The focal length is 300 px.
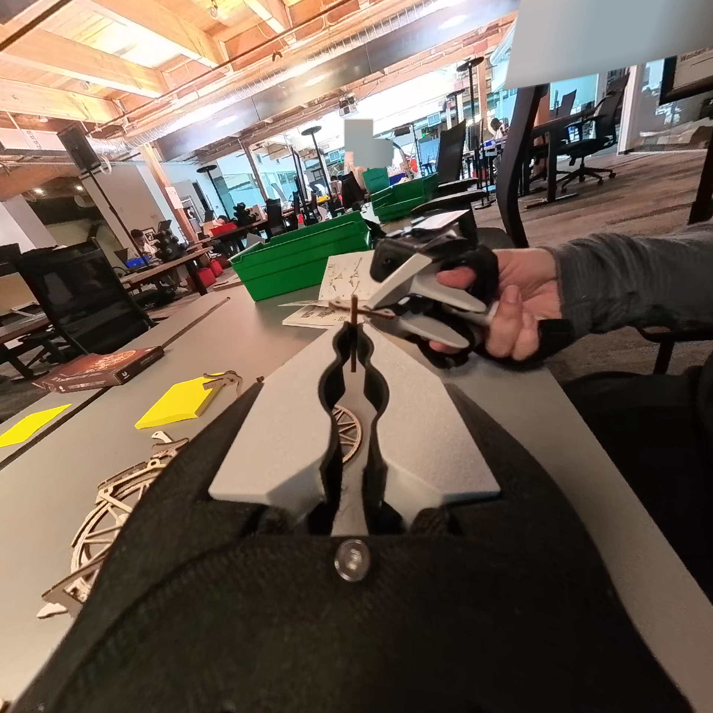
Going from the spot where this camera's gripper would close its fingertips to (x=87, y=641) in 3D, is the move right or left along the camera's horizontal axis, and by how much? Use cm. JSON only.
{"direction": "left", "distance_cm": 4.0}

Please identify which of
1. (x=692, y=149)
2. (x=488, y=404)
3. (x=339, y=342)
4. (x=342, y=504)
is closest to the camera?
(x=339, y=342)

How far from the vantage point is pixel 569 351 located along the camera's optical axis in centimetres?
127.6

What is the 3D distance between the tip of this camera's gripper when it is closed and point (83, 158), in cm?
386.0

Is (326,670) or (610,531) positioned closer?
(326,670)

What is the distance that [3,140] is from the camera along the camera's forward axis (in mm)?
4293

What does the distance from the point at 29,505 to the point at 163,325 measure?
1.802ft

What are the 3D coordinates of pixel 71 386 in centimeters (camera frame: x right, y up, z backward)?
(-47.4, -5.0, -49.8)

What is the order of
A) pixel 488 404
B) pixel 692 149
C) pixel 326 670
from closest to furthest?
1. pixel 326 670
2. pixel 488 404
3. pixel 692 149

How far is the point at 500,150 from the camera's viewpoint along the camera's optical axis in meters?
4.524

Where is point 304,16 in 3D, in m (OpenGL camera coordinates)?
(-0.818, 5.366, -4.722)

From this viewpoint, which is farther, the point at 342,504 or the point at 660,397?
the point at 660,397

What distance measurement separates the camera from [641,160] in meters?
4.200

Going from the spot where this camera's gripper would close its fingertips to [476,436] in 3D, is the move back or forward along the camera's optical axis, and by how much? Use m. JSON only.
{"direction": "back", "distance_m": 0.074}

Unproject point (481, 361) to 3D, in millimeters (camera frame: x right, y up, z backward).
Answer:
(111, -5, -265)

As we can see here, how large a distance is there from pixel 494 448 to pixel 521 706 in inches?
1.78

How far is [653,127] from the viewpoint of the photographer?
14.934ft

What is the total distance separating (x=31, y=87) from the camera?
14.669 ft

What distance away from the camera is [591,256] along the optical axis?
0.755 ft

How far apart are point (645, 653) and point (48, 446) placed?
1.725 ft

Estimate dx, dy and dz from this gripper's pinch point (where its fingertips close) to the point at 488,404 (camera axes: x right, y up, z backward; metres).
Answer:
(0.097, -0.050, -0.069)

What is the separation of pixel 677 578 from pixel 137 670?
0.582 feet

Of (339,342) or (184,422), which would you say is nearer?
(339,342)

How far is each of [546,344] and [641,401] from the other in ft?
0.519

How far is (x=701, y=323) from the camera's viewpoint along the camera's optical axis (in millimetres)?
237

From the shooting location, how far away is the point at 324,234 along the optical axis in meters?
0.587

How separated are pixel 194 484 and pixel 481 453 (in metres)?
0.067
